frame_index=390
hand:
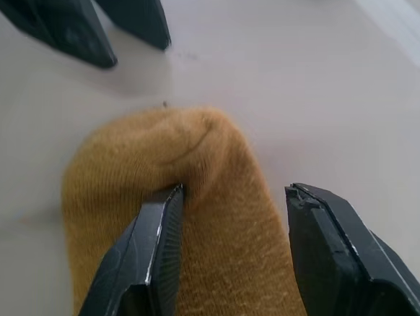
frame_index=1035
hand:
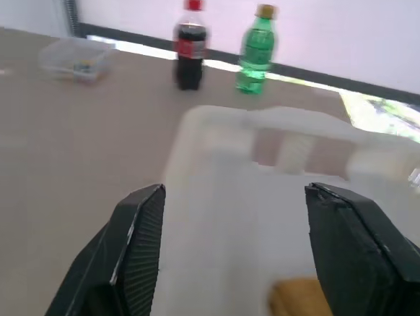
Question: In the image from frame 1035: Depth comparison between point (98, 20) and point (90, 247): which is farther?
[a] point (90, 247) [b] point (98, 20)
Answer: [b] point (98, 20)

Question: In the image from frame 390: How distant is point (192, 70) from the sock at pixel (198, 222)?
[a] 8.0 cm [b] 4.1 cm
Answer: [a] 8.0 cm

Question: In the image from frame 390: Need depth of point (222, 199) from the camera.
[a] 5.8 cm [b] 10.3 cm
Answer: [b] 10.3 cm

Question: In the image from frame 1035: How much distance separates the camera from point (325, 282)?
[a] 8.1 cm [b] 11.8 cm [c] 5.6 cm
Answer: [a] 8.1 cm

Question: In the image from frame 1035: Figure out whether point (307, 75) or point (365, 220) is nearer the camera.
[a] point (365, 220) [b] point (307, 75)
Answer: [a] point (365, 220)

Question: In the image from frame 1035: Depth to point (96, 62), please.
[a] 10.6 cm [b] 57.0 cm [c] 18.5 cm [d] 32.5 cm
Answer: [b] 57.0 cm

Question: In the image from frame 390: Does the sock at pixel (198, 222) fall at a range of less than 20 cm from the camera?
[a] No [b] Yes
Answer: [b] Yes

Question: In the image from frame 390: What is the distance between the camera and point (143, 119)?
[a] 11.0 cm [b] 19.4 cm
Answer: [a] 11.0 cm

